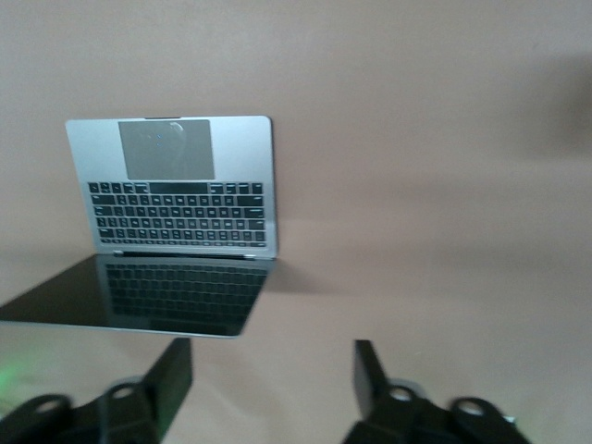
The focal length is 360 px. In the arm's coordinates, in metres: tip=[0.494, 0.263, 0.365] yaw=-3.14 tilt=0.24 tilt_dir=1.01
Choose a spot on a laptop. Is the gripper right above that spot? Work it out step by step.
Laptop: at (178, 189)
Spot straight below the gripper: (321, 185)
Error right in the image ≈ -0.211 m
Error up in the image ≈ -0.007 m
Image right, in the arm's axes = (cos(yaw), sin(yaw)) = (cos(-3.14), sin(-3.14)) = (-1.000, -0.002)
Image up, in the arm's axes = (-sin(yaw), cos(yaw)) = (0.002, -1.000)
Move = error right × image right + error up × image up = -0.211 × (-1.000, -0.002) + (-0.007) × (0.002, -1.000) = (0.211, 0.007) m
Goal = tip + move = (0.494, 0.263) + (0.211, 0.007) = (0.705, 0.270) m
Length of the move = √(0.211² + 0.007²) = 0.211 m
Lined up (within 0.02 m)? 0.211 ≥ 0.02, so no
